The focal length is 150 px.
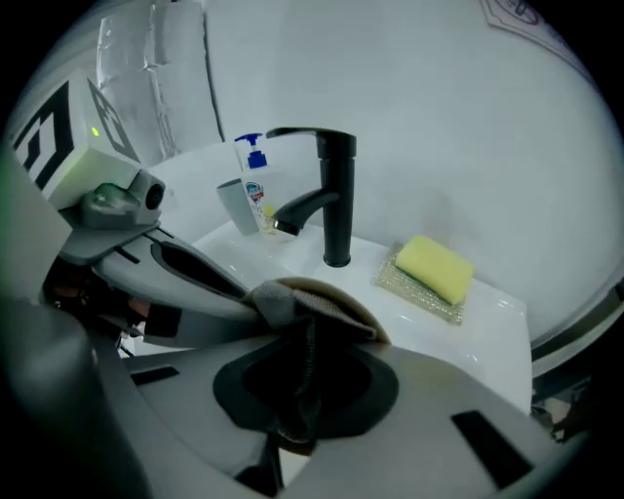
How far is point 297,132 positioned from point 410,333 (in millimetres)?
229

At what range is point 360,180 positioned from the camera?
0.231 meters

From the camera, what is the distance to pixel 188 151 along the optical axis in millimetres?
335

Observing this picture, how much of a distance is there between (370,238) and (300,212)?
0.199 meters

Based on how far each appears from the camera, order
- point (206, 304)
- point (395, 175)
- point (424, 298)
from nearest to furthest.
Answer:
point (206, 304) < point (424, 298) < point (395, 175)

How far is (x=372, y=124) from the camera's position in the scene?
0.546 ft

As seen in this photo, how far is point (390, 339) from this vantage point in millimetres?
149

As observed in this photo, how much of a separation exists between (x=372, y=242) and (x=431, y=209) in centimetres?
12.2

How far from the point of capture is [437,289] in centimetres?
14.2

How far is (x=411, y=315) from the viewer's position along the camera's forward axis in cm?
15.7

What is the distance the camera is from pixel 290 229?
117 mm

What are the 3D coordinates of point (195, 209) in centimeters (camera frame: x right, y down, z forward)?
(-35.2, -12.8, 36.6)

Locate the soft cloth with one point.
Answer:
(277, 305)

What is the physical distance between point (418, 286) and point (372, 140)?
21.7 cm

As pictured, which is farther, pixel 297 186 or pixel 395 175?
pixel 297 186

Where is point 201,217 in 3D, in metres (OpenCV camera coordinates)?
(-0.343, -0.104, 0.386)

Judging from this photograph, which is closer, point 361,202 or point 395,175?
point 395,175

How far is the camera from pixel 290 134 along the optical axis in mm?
80
